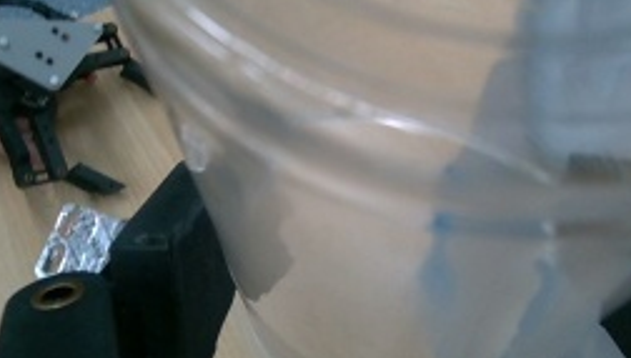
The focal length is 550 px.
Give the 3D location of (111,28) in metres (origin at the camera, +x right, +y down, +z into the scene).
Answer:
(-0.166, -0.123, 0.451)

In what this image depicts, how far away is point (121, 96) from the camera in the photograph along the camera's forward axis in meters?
0.492

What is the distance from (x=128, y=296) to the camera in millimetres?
72

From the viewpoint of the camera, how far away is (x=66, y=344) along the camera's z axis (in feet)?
0.196

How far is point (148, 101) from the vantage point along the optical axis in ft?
1.592

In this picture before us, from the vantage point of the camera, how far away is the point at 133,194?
44.4cm

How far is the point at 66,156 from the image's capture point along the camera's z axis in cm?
46.9

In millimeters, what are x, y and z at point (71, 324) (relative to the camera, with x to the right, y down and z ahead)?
(-27, 16, 63)

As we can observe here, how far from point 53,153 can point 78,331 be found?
1.280 ft

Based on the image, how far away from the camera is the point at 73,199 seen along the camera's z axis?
1.479 feet

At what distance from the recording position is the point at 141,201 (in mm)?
440

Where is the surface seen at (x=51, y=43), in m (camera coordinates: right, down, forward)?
(-0.180, -0.093, 0.380)

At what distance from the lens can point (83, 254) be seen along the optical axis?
41.1 cm
